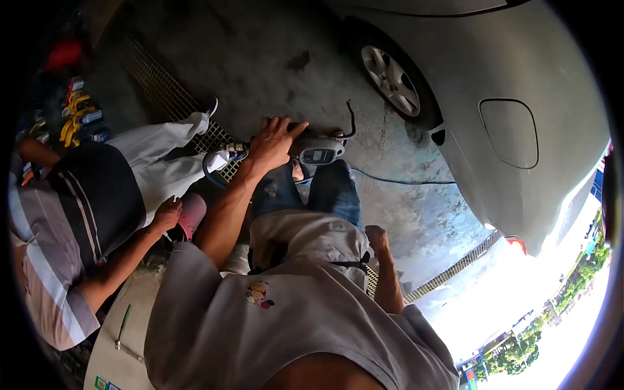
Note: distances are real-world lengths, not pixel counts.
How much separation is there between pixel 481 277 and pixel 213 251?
3300 mm

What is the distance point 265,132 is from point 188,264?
314mm

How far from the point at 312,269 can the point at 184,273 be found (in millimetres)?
248

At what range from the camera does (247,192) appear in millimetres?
393

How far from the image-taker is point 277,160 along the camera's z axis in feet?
1.395

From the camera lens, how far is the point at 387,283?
1.580ft

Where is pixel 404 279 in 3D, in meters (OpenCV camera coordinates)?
(1.054, 0.909, 1.995)

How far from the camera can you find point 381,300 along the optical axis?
0.447m

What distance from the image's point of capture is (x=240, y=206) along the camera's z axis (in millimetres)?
383

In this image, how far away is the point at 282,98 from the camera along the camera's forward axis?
1.079 m

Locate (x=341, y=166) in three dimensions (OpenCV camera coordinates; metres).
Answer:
(0.108, -0.128, 0.756)

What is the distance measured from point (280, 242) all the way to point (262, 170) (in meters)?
0.175

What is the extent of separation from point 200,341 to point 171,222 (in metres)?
0.479

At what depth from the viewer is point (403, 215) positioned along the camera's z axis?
147.1 cm

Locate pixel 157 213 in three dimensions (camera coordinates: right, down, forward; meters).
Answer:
(-0.483, 0.041, 0.481)

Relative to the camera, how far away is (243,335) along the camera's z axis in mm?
182

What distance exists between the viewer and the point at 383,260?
1.828ft

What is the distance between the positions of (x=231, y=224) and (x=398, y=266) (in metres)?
1.949
